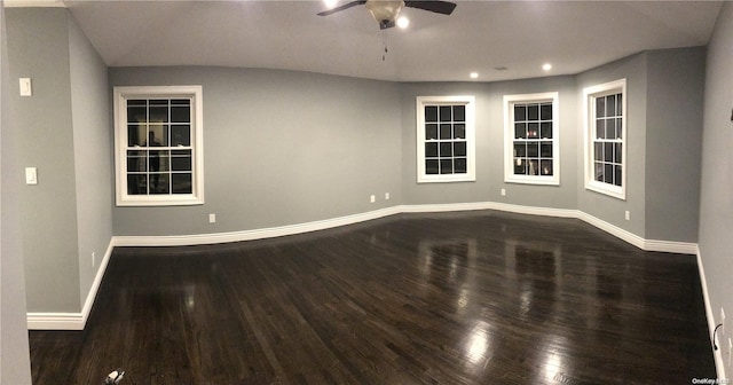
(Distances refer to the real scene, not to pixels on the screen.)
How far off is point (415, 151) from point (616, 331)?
5.40m

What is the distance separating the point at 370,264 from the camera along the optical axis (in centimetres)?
488

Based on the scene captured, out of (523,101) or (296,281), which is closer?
(296,281)

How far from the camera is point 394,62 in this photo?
6.36m

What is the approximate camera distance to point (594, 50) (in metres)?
5.49

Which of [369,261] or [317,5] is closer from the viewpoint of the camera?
[317,5]

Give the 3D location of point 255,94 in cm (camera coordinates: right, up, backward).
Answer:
(-152, 134, -607)

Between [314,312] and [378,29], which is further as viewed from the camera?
[378,29]

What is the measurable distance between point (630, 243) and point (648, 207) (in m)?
0.54

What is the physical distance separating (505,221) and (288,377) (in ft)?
17.9

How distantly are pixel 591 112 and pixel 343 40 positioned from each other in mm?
4180

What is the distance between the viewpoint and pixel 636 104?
5488 mm

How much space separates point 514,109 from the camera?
321 inches

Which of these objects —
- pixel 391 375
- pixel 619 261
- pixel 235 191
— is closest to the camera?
pixel 391 375

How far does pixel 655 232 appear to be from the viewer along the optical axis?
5.25 metres

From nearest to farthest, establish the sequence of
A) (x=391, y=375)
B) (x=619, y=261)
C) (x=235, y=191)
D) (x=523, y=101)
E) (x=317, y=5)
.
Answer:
(x=391, y=375), (x=317, y=5), (x=619, y=261), (x=235, y=191), (x=523, y=101)

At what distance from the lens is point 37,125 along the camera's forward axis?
3.20m

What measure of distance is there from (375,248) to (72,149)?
3.42m

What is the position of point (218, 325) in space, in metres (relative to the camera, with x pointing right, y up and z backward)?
(-1.09, -0.98, -3.26)

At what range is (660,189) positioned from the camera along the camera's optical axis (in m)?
5.20

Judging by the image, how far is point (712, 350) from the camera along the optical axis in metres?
2.76

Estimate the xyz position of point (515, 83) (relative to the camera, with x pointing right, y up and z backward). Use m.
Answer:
(2.69, 1.97, -7.95)

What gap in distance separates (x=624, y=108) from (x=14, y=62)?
6.39 m
